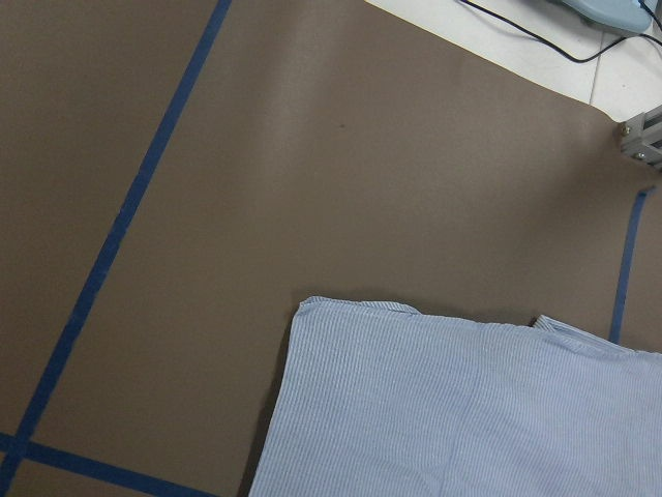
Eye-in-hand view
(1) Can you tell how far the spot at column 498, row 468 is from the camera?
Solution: Roughly 35.6 centimetres.
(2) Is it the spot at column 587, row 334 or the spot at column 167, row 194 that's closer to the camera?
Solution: The spot at column 167, row 194.
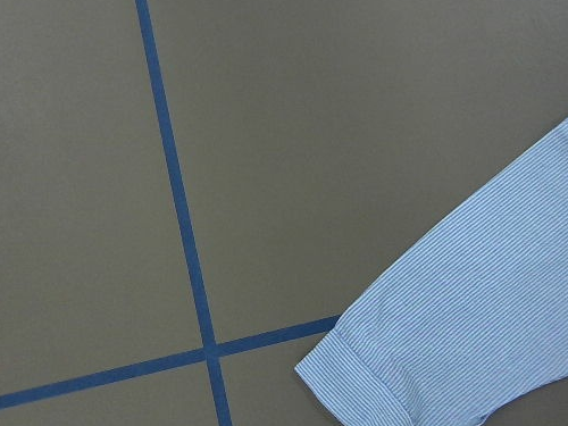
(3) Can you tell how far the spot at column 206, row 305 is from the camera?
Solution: Roughly 42.3 centimetres.
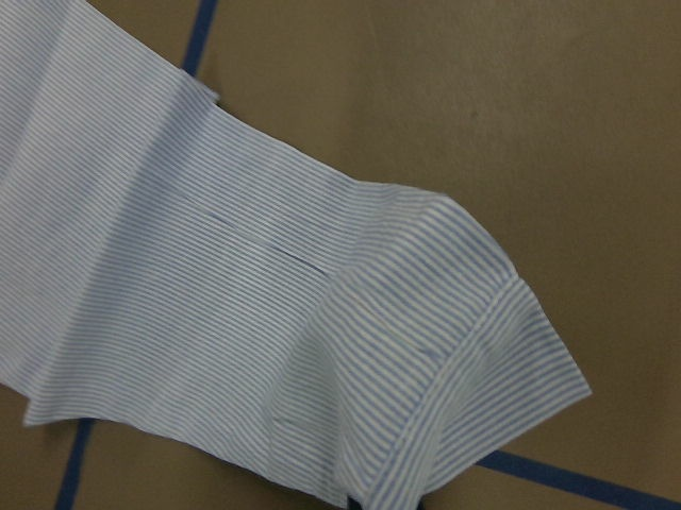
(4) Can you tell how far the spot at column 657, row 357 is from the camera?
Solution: Roughly 23.5 centimetres.
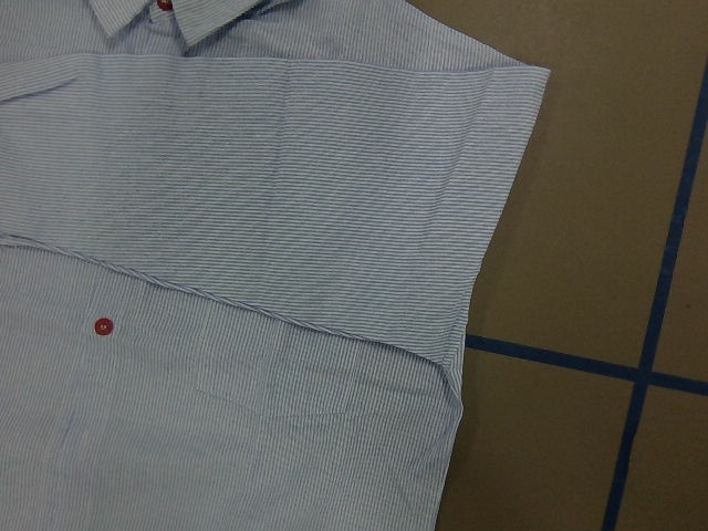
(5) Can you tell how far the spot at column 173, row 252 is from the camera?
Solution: Roughly 37.0 centimetres.
